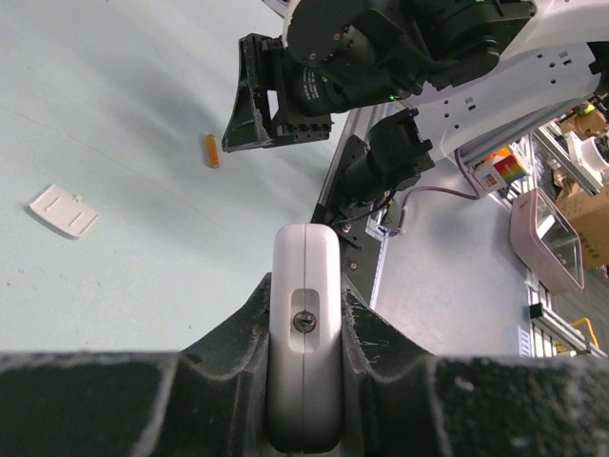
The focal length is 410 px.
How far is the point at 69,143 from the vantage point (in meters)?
0.413

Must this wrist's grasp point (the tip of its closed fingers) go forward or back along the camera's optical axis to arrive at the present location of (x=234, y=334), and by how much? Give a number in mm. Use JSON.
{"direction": "back", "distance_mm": 61}

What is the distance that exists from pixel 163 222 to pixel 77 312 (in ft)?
0.399

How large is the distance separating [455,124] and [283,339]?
0.463 meters

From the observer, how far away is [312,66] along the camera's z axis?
29.6 cm

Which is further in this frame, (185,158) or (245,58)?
(185,158)

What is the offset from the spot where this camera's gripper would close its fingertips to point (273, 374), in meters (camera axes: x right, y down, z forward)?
(-0.008, 0.010, -0.067)

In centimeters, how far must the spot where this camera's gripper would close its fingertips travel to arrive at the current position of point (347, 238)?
42.6

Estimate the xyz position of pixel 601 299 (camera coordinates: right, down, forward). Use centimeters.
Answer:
(213.3, 50.9, 286.1)

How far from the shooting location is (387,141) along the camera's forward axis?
519mm

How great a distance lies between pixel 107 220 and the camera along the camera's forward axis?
0.403m

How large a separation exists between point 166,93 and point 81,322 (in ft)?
0.949

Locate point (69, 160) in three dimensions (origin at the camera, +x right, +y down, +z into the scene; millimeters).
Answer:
(-231, -67, 406)

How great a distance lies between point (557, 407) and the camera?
31 millimetres

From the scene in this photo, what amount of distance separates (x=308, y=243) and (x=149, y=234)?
0.357m

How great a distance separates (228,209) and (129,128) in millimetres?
141

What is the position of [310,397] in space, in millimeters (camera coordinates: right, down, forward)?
(1, 35, 84)

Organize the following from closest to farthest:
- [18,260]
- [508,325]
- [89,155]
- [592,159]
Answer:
[18,260] < [89,155] < [508,325] < [592,159]

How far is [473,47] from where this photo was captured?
297 millimetres

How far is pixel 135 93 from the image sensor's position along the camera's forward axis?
480 mm

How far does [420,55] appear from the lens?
30.0 centimetres

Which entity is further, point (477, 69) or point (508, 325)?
point (508, 325)

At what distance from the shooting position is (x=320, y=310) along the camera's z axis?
9.2 centimetres

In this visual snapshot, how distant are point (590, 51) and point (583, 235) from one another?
2.966 metres

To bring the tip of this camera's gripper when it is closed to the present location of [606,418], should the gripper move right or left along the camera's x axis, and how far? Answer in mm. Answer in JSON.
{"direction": "right", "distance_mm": 21}

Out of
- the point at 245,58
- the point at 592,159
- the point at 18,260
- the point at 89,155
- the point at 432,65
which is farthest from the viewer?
the point at 592,159

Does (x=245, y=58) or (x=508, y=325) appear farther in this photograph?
(x=508, y=325)
